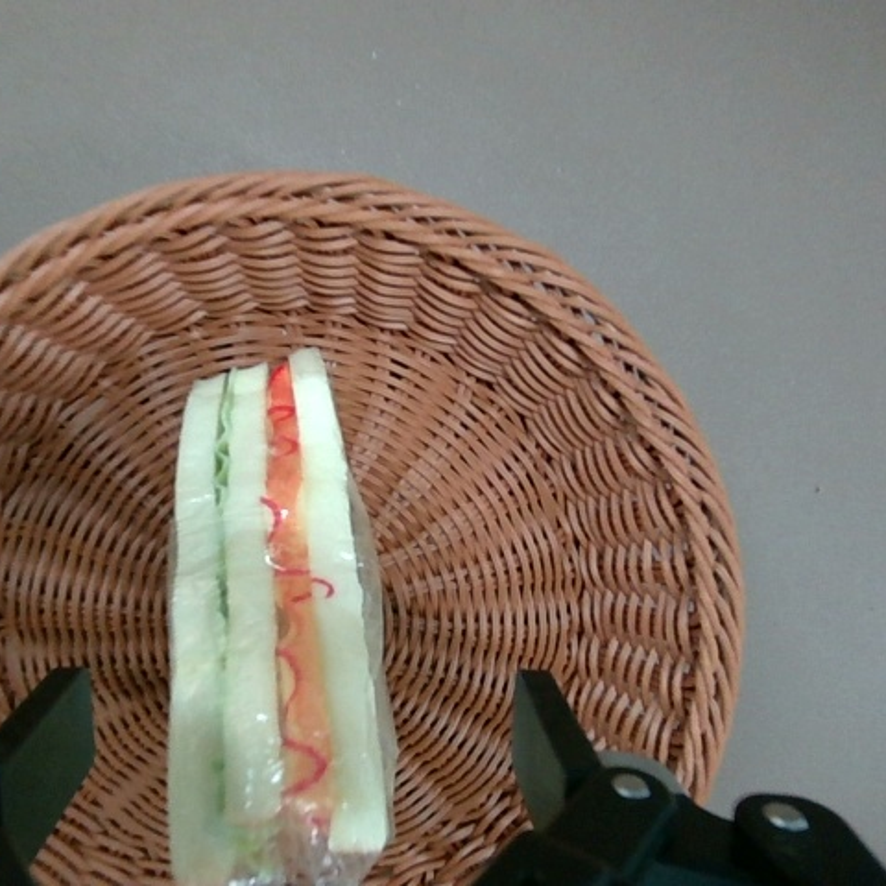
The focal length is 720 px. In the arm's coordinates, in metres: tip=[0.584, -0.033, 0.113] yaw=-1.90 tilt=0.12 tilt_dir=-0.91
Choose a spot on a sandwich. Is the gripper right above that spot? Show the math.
Sandwich: pixel (274, 610)
Where the gripper would land: (308, 681)
Offset right in the picture ≈ -0.008 m
Offset up in the picture ≈ 0.014 m
Picture right, in the arm's axes = (cos(yaw), sin(yaw)) = (cos(-1.90), sin(-1.90)) = (-0.323, -0.946)
Picture up, in the arm's axes = (-sin(yaw), cos(yaw)) = (0.946, -0.323)
Move = offset right * picture right + offset up * picture up = -0.008 * (-0.323, -0.946) + 0.014 * (0.946, -0.323) = (0.016, 0.003) m
Goal = tip + move = (0.584, -0.033) + (0.016, 0.003) = (0.600, -0.030) m
Distance to move = sqrt(0.016^2 + 0.003^2) = 0.016 m
Lined up (within 0.02 m)? 0.016 < 0.02, so yes
